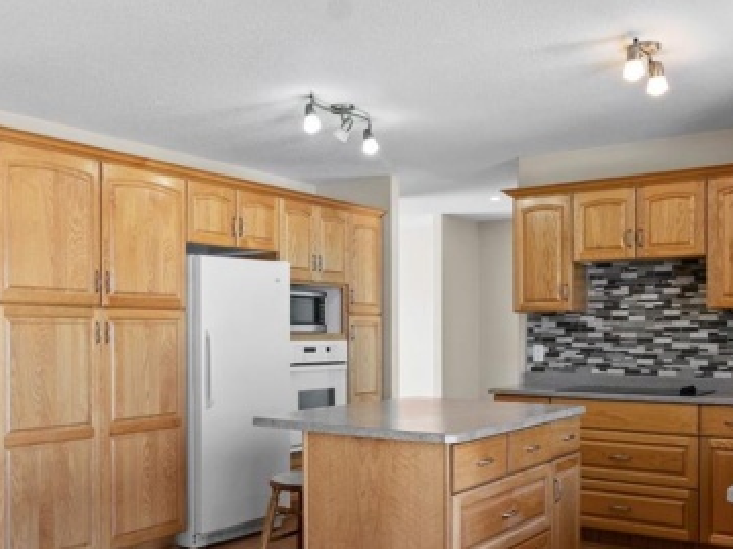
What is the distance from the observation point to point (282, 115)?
15.2 ft

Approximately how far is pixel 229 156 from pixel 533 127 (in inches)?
77.9

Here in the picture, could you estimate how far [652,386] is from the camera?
17.3ft

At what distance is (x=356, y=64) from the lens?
12.6ft

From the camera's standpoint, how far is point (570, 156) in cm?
567

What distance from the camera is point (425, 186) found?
6862mm

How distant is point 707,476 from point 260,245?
110 inches

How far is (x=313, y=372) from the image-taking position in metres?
5.32

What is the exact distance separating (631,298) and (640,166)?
815 millimetres

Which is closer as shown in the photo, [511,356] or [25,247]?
[25,247]

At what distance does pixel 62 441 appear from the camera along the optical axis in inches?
153

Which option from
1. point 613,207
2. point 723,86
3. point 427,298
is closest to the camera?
point 723,86

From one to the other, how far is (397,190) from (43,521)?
377 centimetres

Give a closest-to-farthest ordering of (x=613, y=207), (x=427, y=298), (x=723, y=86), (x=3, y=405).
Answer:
1. (x=3, y=405)
2. (x=723, y=86)
3. (x=613, y=207)
4. (x=427, y=298)

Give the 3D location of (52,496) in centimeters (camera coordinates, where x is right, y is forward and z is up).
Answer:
(-150, 382, -106)

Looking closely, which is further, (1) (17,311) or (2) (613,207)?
(2) (613,207)

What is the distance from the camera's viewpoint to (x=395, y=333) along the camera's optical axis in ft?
21.2

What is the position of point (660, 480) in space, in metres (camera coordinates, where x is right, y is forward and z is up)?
(1.56, 4.59, -1.11)

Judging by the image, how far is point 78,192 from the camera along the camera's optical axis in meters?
4.05

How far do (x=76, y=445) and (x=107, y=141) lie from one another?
6.35 ft

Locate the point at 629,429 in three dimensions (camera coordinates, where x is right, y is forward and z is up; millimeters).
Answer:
(1427, 4710, -861)

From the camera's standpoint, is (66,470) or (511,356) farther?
(511,356)

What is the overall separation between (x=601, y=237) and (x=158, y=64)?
2.84m
